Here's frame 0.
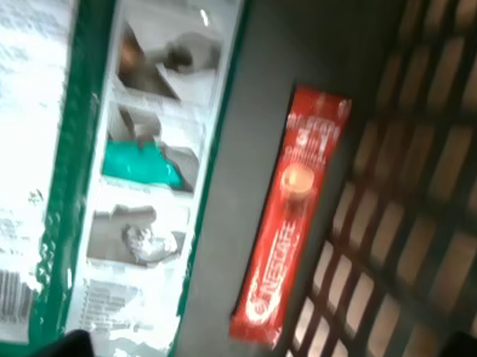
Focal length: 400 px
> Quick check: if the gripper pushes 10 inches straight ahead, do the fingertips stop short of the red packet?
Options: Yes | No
No
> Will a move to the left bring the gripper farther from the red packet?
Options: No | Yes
Yes
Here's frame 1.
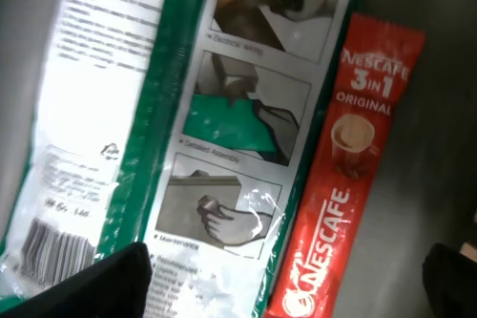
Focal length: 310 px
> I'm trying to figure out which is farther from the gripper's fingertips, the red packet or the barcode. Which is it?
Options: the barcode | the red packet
the barcode
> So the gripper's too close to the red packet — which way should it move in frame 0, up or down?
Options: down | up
down
